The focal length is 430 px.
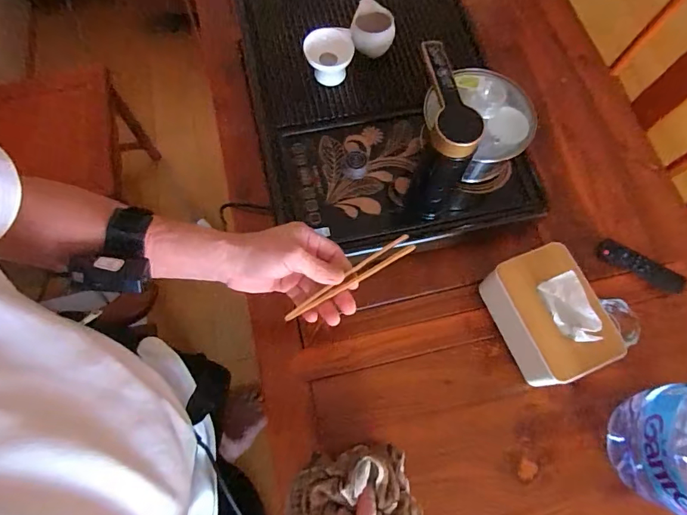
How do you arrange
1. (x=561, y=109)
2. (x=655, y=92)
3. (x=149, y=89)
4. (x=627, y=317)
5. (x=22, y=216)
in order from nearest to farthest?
1. (x=22, y=216)
2. (x=627, y=317)
3. (x=561, y=109)
4. (x=655, y=92)
5. (x=149, y=89)

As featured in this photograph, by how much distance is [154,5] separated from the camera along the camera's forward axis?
1.914m

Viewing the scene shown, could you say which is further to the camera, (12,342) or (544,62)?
(544,62)

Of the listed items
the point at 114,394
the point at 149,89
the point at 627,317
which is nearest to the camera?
the point at 114,394

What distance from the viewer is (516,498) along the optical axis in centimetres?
60.6

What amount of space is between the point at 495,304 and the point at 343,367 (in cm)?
24.7

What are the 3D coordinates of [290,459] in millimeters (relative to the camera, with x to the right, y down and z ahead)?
(-72, 277, 593)

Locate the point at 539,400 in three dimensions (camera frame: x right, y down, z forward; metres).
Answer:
(0.297, 0.217, 0.653)

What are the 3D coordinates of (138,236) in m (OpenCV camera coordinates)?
(-0.204, -0.021, 0.431)

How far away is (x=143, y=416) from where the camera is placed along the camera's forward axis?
1.284ft

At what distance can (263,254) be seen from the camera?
1.459 ft

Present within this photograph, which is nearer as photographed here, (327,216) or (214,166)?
(327,216)

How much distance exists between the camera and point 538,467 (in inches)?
24.55

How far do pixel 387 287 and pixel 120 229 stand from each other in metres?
0.411

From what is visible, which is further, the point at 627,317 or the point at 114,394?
the point at 627,317

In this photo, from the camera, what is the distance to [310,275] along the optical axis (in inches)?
18.32

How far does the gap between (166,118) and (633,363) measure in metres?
1.615

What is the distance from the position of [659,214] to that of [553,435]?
0.451m

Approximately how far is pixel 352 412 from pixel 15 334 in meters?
0.455

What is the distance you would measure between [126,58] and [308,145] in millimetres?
1281

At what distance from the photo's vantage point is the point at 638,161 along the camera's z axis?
0.823m

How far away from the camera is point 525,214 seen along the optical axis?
69.2 cm

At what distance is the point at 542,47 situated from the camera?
3.040 feet
